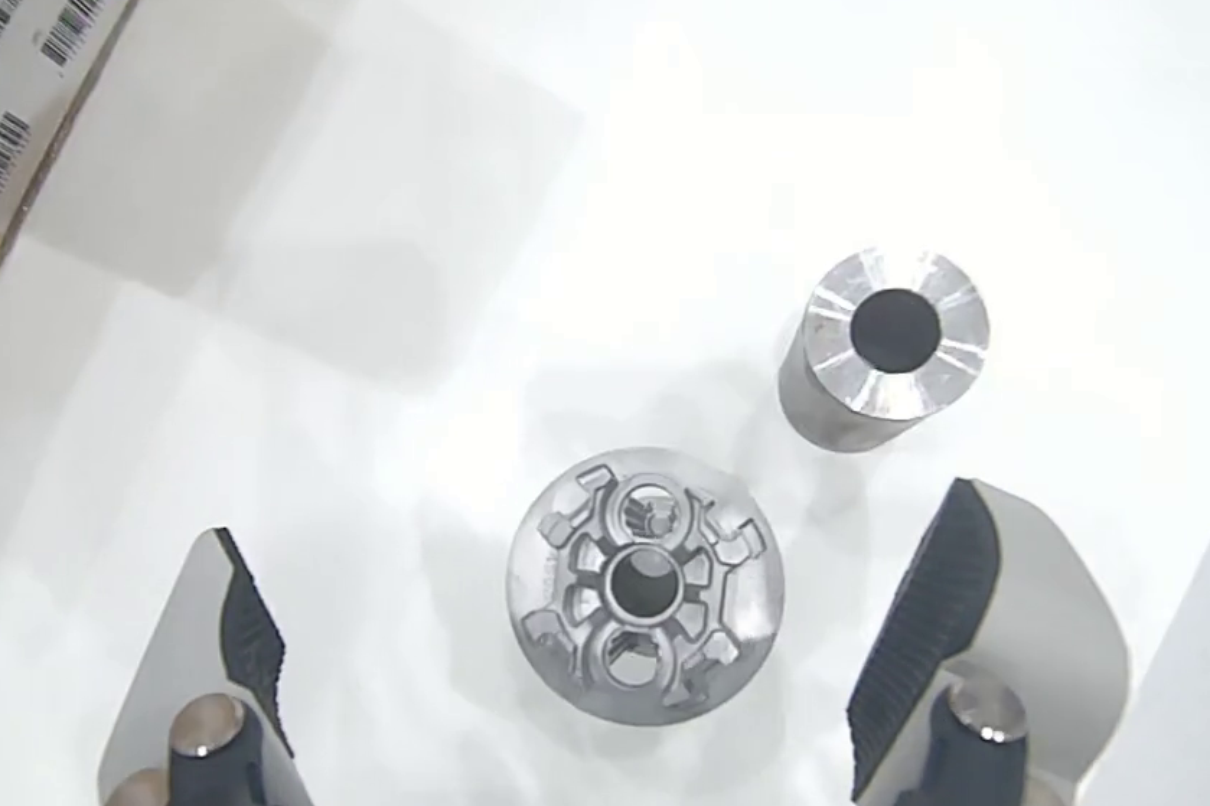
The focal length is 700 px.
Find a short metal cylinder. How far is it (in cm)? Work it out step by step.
Position in the image: (896, 349)
Opposite edges: (832, 267), (919, 420)
Apparent span = sqrt((919 - 832)^2 + (420 - 267)^2) = 176 px
Physical span ≈ 3.7 cm
Distance from the camera = focal length * physical span / apparent span = 700 * 3.7 / 176 = 14.7 cm
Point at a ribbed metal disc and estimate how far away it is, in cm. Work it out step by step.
Position in the image: (643, 600)
Opposite edges: (506, 586), (783, 586)
Apparent span = 783 - 506 = 277 px
Physical span ≈ 5.8 cm
Distance from the camera = focal length * physical span / apparent span = 700 * 5.8 / 277 = 14.7 cm
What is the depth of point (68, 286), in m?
0.24
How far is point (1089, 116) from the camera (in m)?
0.18
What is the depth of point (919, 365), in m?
0.14
